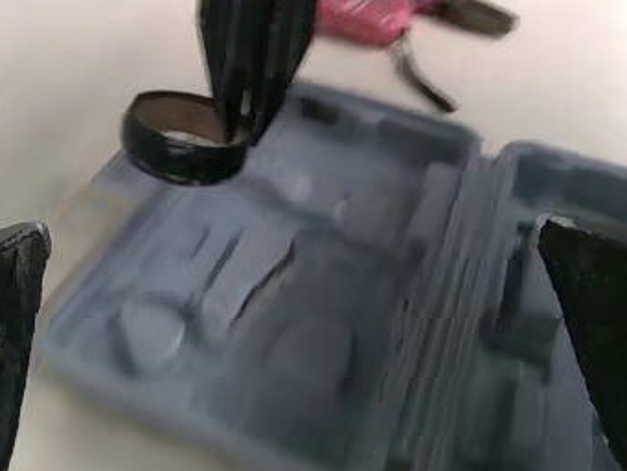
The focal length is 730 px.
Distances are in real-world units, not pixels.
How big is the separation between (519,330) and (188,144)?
0.129m

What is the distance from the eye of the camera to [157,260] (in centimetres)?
26.4

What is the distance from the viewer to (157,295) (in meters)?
0.252

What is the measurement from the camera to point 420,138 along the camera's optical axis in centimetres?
33.3

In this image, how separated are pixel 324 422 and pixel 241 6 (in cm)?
12.9

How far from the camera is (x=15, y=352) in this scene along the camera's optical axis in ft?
0.284

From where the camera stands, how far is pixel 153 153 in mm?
232

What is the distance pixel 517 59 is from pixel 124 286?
281 millimetres

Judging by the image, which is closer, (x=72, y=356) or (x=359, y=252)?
(x=72, y=356)

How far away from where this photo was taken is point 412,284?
275 millimetres

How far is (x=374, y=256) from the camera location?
0.283 m

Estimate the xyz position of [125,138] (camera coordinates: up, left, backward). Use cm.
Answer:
(3.3, 6.4, -23.9)

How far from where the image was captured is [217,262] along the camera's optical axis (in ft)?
0.882

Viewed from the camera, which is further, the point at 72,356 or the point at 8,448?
the point at 72,356

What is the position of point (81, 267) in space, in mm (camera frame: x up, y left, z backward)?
(-12, 84, -256)

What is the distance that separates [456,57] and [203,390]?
0.272m

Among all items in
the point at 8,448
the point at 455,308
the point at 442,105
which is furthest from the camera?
the point at 442,105

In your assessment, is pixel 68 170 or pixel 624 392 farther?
pixel 68 170

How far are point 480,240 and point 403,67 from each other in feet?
0.525

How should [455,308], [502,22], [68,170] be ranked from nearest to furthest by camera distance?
[455,308] < [68,170] < [502,22]

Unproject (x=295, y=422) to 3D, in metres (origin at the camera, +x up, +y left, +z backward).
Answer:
(-0.057, 0.006, -0.228)

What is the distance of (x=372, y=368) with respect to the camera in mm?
249

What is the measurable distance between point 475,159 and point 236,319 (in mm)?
133
